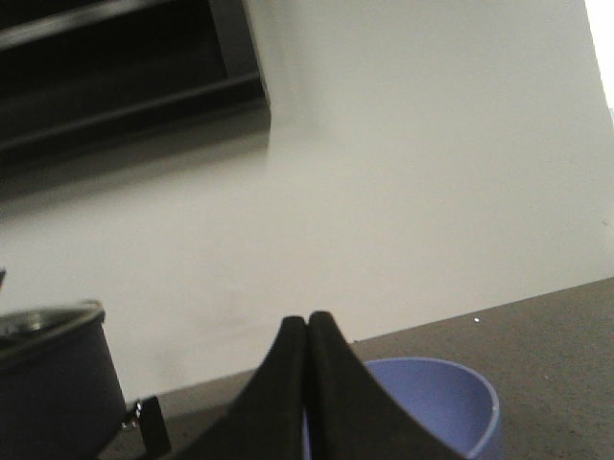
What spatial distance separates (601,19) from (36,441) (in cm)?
71.7

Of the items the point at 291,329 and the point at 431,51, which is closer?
the point at 291,329

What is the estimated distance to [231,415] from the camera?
7.1 centimetres

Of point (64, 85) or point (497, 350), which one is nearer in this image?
point (497, 350)

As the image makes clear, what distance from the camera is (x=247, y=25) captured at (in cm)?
54.3

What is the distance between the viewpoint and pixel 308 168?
60.2cm

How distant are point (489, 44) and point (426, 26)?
82 mm

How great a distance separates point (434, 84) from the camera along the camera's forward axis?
23.46 inches

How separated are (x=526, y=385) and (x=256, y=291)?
332 millimetres

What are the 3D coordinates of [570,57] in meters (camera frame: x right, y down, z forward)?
(0.324, -0.204, 0.591)

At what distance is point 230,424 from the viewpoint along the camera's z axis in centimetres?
6.9

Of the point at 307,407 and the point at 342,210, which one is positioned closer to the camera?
the point at 307,407

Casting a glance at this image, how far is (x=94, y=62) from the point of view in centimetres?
56.7

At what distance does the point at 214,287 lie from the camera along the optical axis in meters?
0.61

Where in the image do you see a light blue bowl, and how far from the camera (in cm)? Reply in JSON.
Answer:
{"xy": [446, 402], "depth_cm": 30.4}

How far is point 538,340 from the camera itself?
474 millimetres

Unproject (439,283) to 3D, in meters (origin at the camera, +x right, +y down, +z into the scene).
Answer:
(0.167, 0.081, 0.607)

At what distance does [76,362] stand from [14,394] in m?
0.04
